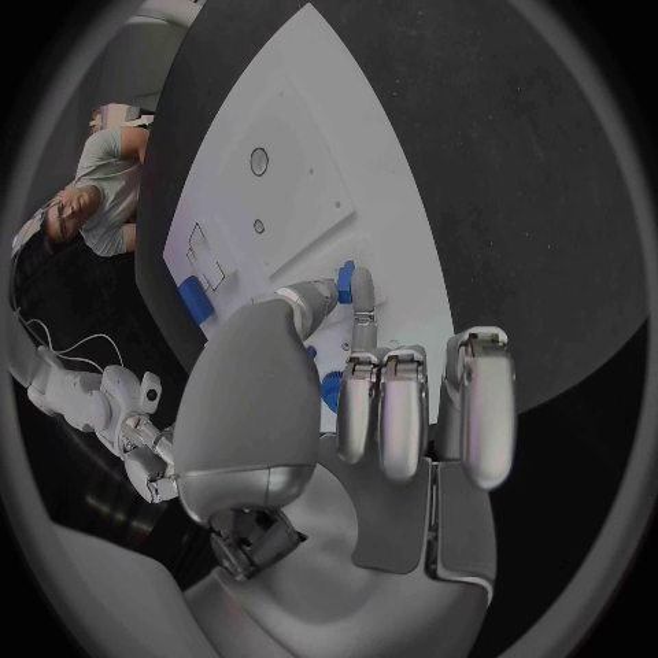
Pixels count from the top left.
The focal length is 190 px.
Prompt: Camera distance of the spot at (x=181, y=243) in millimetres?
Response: approximately 224 millimetres

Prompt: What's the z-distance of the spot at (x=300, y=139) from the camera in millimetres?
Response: approximately 117 millimetres

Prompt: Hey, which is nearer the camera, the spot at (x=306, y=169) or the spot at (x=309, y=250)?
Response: the spot at (x=306, y=169)

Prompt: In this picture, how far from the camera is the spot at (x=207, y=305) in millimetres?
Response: approximately 245 millimetres

